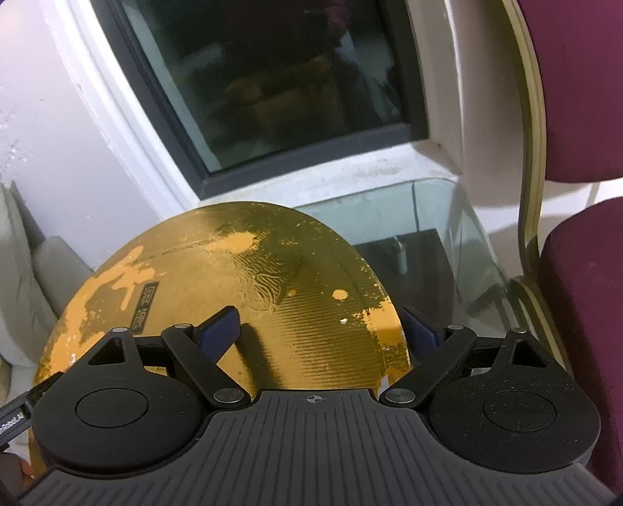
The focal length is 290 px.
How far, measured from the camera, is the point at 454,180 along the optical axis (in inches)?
16.88

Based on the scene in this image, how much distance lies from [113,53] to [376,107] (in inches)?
19.35

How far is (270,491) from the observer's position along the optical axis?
0.033 metres

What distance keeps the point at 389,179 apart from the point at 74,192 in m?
0.607

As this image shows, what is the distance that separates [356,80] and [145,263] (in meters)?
0.420

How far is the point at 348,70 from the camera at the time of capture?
1.358 ft

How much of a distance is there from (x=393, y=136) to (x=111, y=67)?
527 mm

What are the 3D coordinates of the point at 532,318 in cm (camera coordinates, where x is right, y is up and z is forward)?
(24.6, -8.0, 26.3)

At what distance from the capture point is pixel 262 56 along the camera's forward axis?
15.51 inches

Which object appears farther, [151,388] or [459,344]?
[459,344]

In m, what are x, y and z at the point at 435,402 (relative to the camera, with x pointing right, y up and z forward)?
(0.026, -0.034, 0.054)

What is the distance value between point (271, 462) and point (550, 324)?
0.340 metres

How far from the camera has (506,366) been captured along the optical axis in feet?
0.203

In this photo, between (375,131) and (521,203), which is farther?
(375,131)

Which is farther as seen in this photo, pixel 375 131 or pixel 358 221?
pixel 375 131

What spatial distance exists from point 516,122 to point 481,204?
162 mm

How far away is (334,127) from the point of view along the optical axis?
49.2 centimetres

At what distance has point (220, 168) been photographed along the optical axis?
0.547 meters

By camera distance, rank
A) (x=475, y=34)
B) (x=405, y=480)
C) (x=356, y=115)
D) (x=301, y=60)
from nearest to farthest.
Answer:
(x=405, y=480) → (x=475, y=34) → (x=301, y=60) → (x=356, y=115)

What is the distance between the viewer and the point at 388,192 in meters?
0.446

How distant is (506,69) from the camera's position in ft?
0.864

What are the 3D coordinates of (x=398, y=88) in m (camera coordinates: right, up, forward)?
(0.136, 0.273, 0.430)

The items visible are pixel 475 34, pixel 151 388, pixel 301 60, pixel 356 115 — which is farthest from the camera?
pixel 356 115
